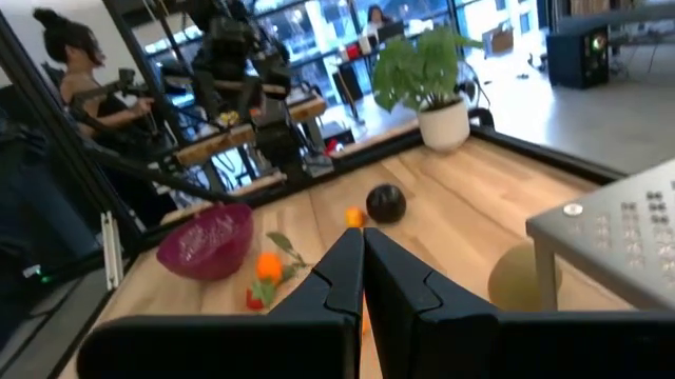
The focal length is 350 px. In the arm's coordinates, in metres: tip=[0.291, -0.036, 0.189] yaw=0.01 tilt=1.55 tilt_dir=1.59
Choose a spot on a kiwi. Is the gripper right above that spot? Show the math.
Kiwi: pixel (517, 279)
Spot straight below the gripper: below the picture
Error right in the picture ≈ 0.089 m
Error up in the picture ≈ 0.142 m
Picture right, in the arm's axes = (cos(yaw), sin(yaw)) = (cos(0.01), sin(0.01)) = (1.000, 0.010)
Picture up, in the arm's axes = (-sin(yaw), cos(yaw)) = (-0.010, 1.000)
Move = error right · picture right + error up · picture up = 0.089 · (1.000, 0.010) + 0.142 · (-0.010, 1.000) = (0.088, 0.143) m
Goal = tip + move = (0.291, -0.036) + (0.088, 0.143) = (0.379, 0.107) m
Length of the move = √(0.088² + 0.143²) = 0.168 m
Lined up (within 0.02 m)? 0.168 ≥ 0.02, so no
